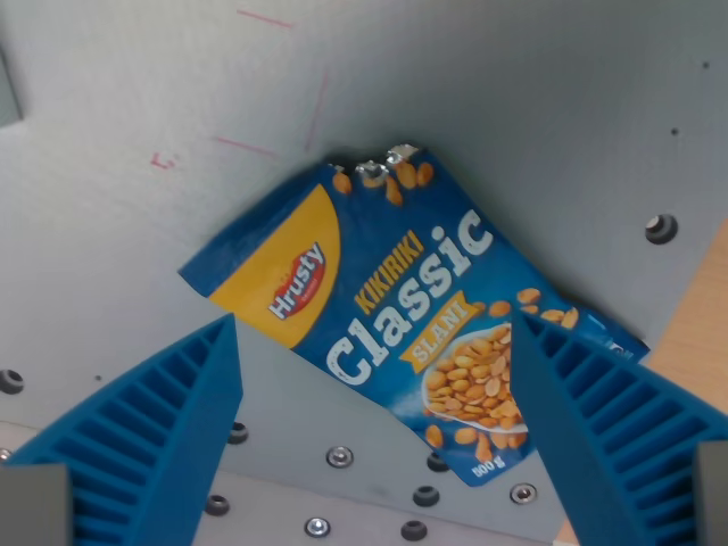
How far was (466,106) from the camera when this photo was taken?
361mm

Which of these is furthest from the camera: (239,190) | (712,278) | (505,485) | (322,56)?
(505,485)

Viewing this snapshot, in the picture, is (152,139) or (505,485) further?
(505,485)

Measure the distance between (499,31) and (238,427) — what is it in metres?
0.281

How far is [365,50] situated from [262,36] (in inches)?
2.05

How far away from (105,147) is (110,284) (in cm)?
8.2

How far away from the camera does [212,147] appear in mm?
370

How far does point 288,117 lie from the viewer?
1.191ft

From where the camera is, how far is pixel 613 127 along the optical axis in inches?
14.41

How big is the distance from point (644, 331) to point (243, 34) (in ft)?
0.932

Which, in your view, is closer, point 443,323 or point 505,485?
point 443,323

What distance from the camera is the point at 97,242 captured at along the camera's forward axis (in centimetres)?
39.3

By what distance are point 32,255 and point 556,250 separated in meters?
0.300

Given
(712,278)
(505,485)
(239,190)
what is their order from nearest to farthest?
(239,190) < (712,278) < (505,485)

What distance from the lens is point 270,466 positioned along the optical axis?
0.454 meters

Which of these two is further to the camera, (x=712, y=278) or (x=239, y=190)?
(x=712, y=278)

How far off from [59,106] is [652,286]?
1.123ft

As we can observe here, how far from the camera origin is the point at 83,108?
36.1cm

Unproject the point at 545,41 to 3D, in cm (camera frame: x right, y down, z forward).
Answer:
(8.9, -12.0, 34.7)

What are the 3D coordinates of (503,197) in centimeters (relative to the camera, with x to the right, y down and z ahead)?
(7.5, -4.6, 38.2)

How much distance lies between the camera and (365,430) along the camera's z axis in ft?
1.444

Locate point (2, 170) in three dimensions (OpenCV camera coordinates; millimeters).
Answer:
(-197, -60, 375)

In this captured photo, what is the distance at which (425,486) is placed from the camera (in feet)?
1.504
